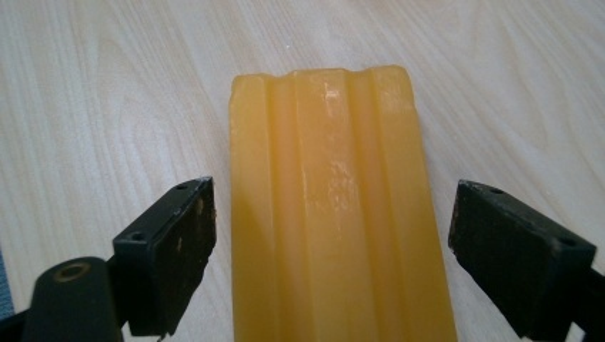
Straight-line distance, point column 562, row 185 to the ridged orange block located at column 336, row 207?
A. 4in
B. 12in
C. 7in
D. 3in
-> A
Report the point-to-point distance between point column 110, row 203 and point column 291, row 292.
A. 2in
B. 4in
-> B
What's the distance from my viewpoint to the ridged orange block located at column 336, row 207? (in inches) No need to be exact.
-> 4in
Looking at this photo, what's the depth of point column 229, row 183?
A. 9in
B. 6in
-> B
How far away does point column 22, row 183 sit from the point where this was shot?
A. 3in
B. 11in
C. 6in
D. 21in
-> C
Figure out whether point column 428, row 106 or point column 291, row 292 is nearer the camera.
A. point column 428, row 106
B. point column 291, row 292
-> B
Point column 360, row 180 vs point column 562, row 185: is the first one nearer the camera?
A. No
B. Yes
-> B
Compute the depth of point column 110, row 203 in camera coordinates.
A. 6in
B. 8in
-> A
